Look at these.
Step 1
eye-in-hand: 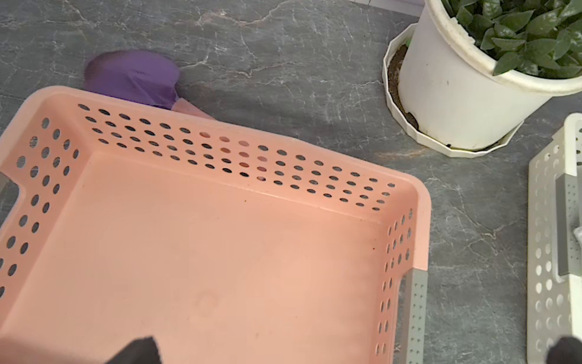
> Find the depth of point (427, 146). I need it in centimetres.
40.5
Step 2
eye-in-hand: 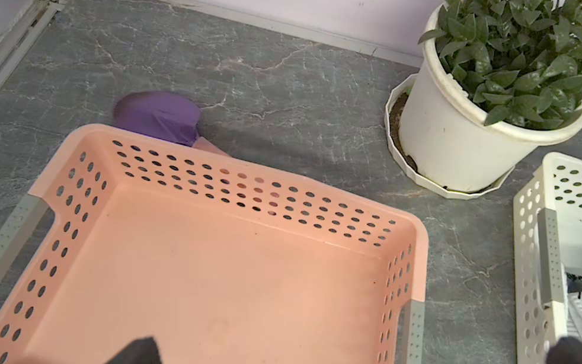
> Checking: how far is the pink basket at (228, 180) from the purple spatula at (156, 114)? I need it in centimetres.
12.6
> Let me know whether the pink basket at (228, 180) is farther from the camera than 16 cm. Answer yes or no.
yes
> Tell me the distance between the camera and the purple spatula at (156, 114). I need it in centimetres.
43.0
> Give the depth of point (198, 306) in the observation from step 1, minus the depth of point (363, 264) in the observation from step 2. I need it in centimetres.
-5.5
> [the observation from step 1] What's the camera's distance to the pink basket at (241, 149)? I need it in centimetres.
32.5
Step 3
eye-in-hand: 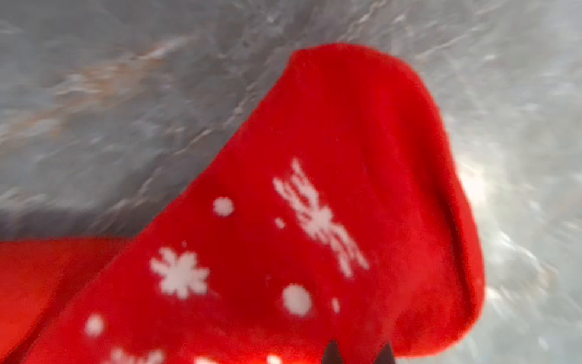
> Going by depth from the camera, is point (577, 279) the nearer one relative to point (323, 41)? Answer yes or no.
no
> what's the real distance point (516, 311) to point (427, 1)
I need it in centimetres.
10.4
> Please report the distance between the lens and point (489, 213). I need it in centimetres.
12.1
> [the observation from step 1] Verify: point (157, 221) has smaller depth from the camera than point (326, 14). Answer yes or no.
yes
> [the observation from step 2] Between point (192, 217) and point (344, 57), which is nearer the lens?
point (192, 217)
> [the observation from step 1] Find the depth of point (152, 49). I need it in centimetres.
42.5
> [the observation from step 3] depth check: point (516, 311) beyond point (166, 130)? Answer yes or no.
yes
